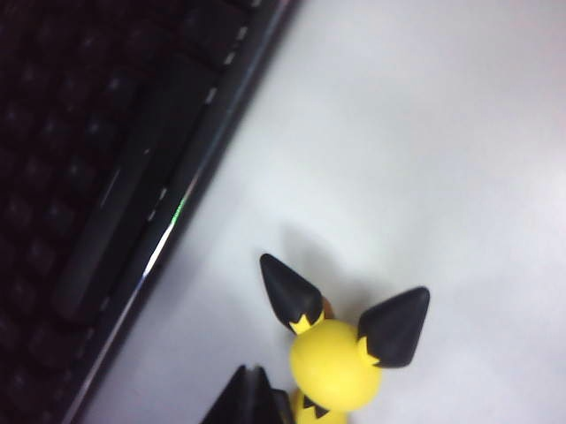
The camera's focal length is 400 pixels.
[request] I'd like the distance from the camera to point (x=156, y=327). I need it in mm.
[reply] Somewhere near 183 millimetres.
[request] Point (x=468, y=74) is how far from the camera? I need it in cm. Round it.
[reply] Somewhere near 15 centimetres.
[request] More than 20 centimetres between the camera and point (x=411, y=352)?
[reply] no
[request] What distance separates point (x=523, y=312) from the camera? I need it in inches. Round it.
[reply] 6 inches, roughly.
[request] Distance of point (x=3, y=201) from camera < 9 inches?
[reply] yes
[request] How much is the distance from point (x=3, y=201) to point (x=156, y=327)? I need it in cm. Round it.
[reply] Approximately 8 centimetres.
